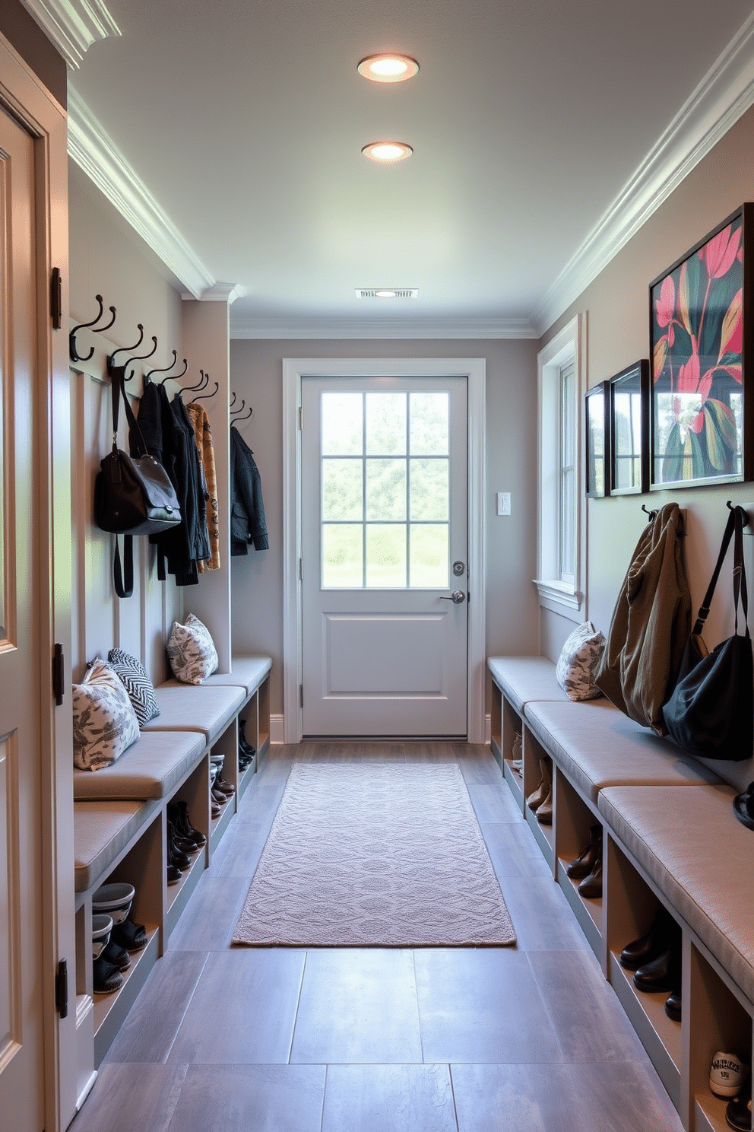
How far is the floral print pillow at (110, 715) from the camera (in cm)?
262.3
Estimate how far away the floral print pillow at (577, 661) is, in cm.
365.8
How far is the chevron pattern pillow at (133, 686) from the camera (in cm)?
318.4
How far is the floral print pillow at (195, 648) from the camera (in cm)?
407.8
